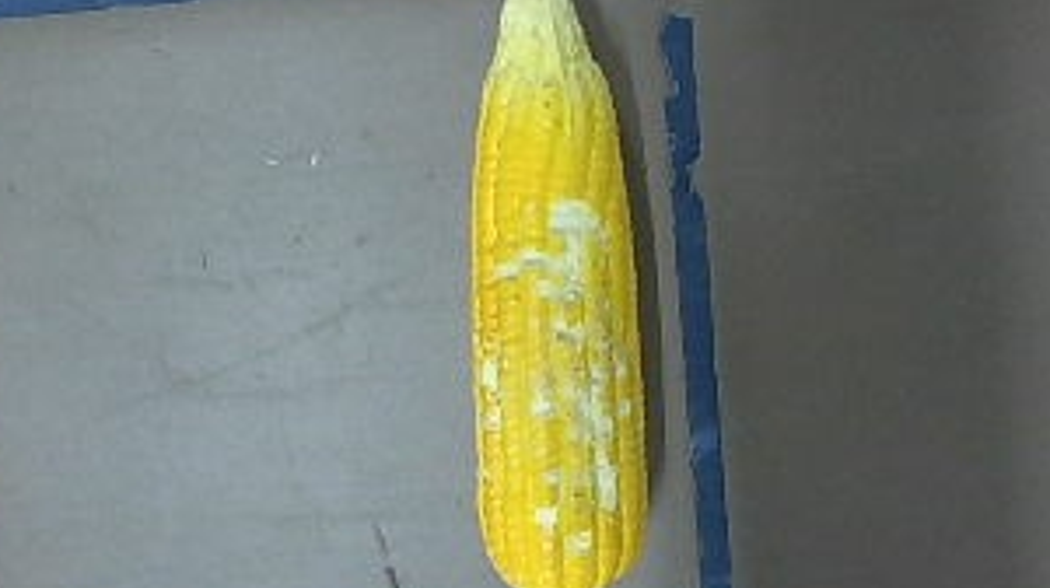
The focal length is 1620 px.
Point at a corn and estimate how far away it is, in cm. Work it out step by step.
Location: (551, 215)
Edges: (474, 284), (635, 279)
Apparent size = √((635 − 474)² + (284 − 279)²) = 161 px
Actual size ≈ 4.6 cm
Depth = focal length × actual size / apparent size = 1620 × 4.6 / 161 = 46.3 cm
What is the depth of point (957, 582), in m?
0.51
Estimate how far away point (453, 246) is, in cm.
49.5
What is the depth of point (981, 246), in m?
0.49
